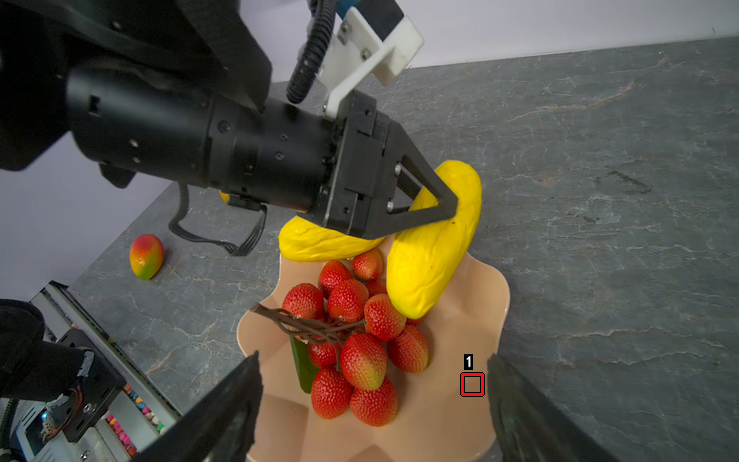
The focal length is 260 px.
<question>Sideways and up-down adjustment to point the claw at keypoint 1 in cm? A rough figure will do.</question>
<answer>8cm right, then 10cm down</answer>
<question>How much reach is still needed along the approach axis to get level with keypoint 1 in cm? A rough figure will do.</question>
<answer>6cm</answer>
